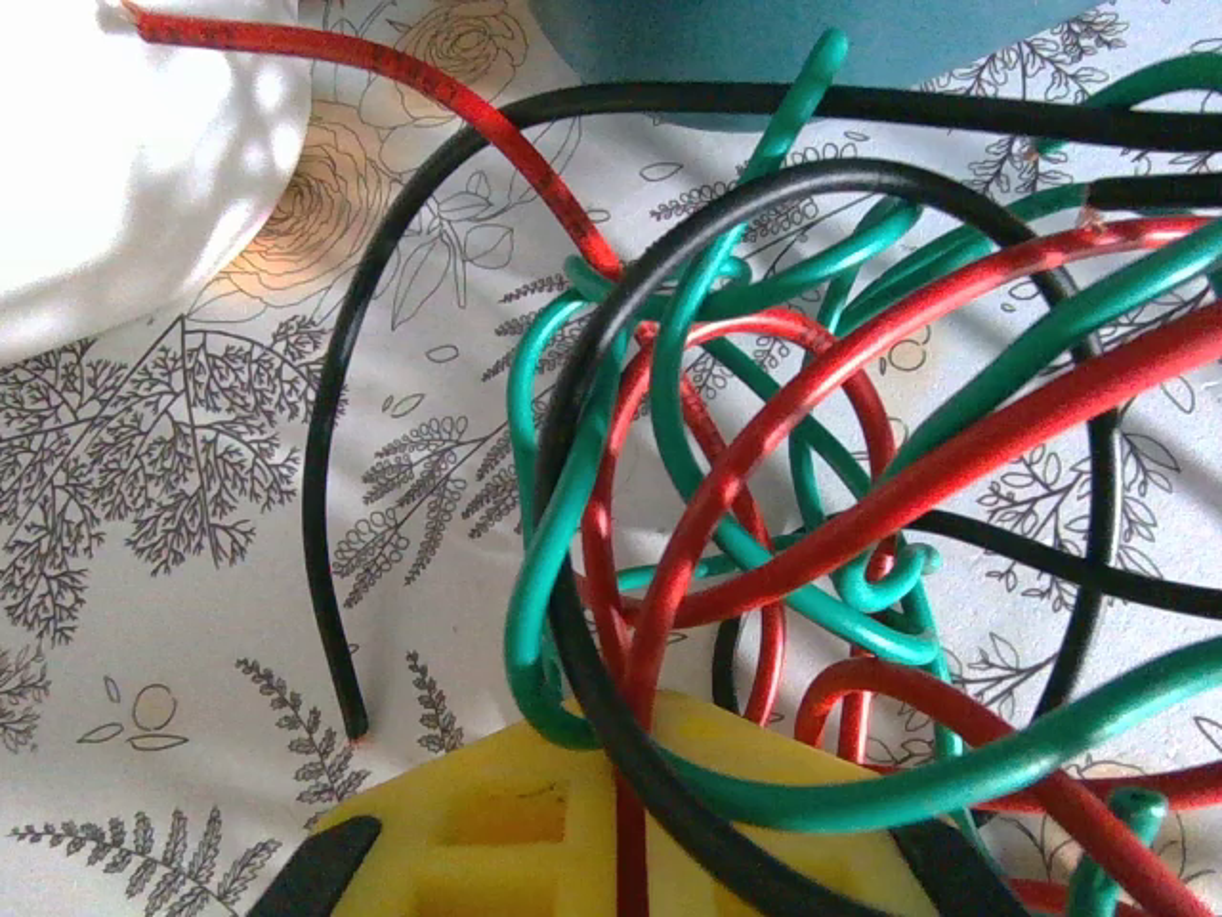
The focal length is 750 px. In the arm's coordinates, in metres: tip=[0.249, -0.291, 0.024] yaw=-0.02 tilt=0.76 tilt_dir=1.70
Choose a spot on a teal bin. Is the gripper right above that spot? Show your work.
Teal bin: pixel (596, 33)
Spot straight below the gripper: (641, 728)
Offset right in the picture: about -0.001 m
Offset up in the picture: about 0.095 m
Picture right, in the arm's axes = (cos(yaw), sin(yaw)) = (cos(-0.02), sin(-0.02)) = (1.000, -0.020)
Picture up, in the arm's axes = (-sin(yaw), cos(yaw)) = (0.020, 1.000)
Move = offset right * picture right + offset up * picture up = -0.001 * (1.000, -0.020) + 0.095 * (0.020, 1.000) = (0.001, 0.095) m
Target = tip + move = (0.249, -0.291) + (0.001, 0.095) = (0.250, -0.196) m
Distance to move = sqrt(0.001^2 + 0.095^2) = 0.095 m
Lined up (within 0.02 m)? 0.095 >= 0.02, so no
